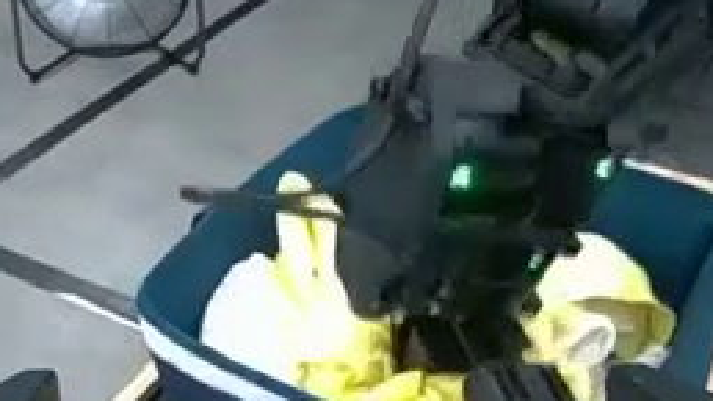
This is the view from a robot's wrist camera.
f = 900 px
<question>Say how far point (x=106, y=211) is from point (x=208, y=136). Use m. Roughly is fine. Answer in JSON.</question>
<answer>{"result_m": 0.5}</answer>
<question>How far is point (x=106, y=211) from me, looking through this camera? Use m. Roughly is fine. Answer in JSON.</question>
<answer>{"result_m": 2.3}</answer>
<question>What's the 3D distance point (x=302, y=37) to point (x=697, y=145)? Use m. Roughly is fine. Answer in JSON.</question>
<answer>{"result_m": 1.4}</answer>
<question>If you measured straight from point (x=335, y=70) to point (x=327, y=344) with a ruler, what would you get? Use m. Roughly is fine. Answer in JSON.</question>
<answer>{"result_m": 2.6}</answer>
<question>How far away does point (x=327, y=344) sit from the point where this was shot? Use m. Roughly is fine. Answer in JSON.</question>
<answer>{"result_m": 0.5}</answer>
<question>Tell me if point (x=208, y=136) is beyond 1 metre from the camera. Answer in JSON.</question>
<answer>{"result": true}</answer>
<question>Give me the depth of point (x=457, y=153). Use m. Roughly is fine. Answer in JSON.</question>
<answer>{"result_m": 0.4}</answer>
